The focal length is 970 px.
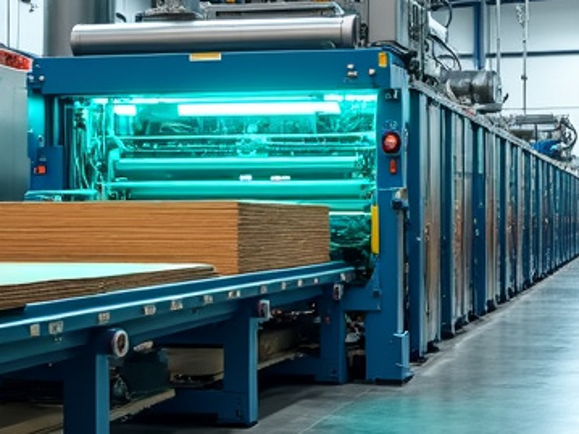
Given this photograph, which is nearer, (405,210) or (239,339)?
(239,339)

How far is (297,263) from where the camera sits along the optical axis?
20.8 feet

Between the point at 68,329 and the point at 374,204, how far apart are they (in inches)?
130

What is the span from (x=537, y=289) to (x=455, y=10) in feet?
63.7

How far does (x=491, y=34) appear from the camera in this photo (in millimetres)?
33207

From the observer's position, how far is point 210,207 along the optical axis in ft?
17.8

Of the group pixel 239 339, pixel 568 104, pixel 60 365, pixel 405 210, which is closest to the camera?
pixel 60 365

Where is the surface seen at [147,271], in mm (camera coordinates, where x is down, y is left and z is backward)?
(247, 625, -4700)

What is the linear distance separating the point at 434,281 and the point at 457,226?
112 centimetres

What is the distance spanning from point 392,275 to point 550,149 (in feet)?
57.1

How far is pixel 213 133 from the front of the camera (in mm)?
7717

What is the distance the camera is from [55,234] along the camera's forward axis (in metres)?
5.55

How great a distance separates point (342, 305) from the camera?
7.00m

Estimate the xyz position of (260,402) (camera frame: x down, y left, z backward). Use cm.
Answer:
(120, 16, -654)

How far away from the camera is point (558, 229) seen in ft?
67.9

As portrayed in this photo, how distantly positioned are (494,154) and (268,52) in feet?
19.3

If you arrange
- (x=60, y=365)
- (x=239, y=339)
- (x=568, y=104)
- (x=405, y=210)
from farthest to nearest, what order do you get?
(x=568, y=104)
(x=405, y=210)
(x=239, y=339)
(x=60, y=365)

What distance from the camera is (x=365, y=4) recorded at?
7.41 meters

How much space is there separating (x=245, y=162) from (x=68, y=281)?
3318mm

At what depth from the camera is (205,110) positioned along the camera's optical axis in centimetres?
728

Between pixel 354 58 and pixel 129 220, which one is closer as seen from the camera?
pixel 129 220

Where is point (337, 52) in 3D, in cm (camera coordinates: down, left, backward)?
(-113, -34, -670)
